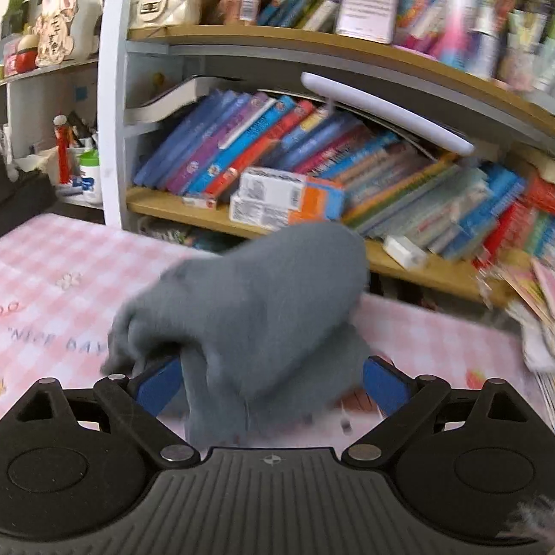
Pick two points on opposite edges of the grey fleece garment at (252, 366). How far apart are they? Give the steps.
True size ≈ 13.1 cm
Edges: (216, 257), (272, 427)
Size in the image = sqrt((272 - 216)^2 + (427 - 257)^2) = 179 px
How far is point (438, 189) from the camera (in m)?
0.42
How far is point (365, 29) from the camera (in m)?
0.29
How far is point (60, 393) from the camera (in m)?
0.07
